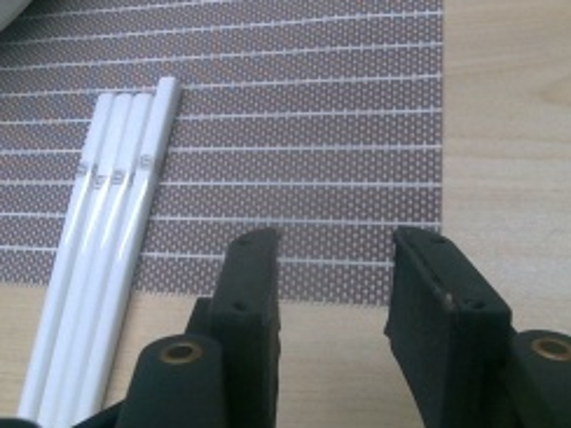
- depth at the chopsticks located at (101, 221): 171 millimeters
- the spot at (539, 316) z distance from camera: 137 millimeters
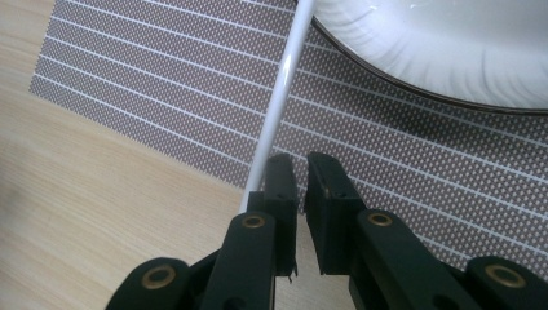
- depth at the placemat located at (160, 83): 155 millimeters
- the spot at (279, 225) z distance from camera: 75 millimeters
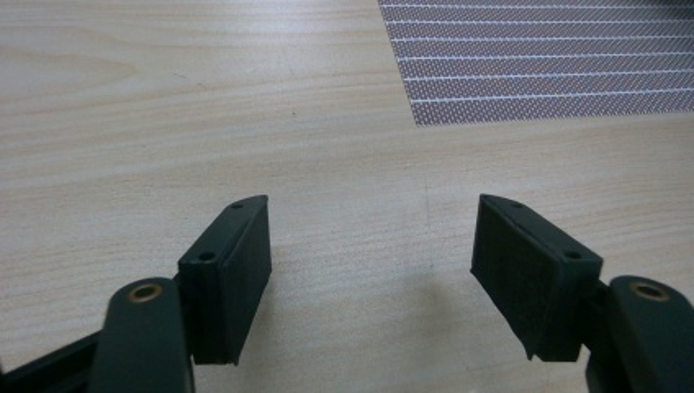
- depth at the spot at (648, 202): 145 millimeters
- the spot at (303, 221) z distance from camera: 126 millimeters
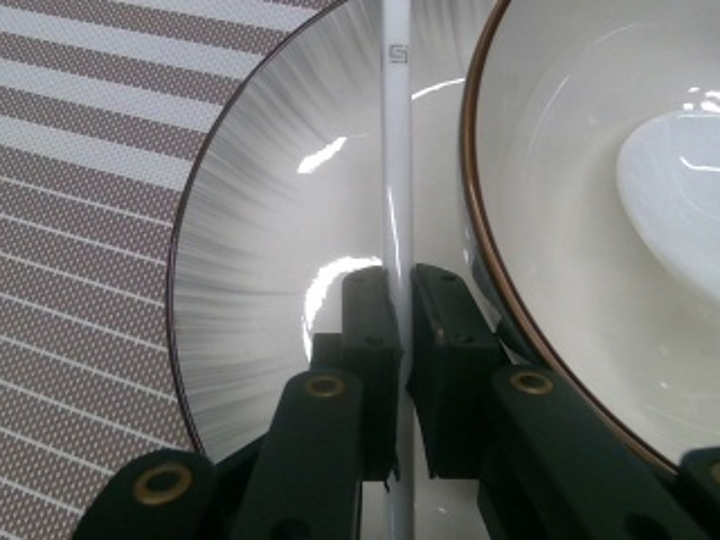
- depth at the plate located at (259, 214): 140 millimeters
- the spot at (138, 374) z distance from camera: 149 millimeters
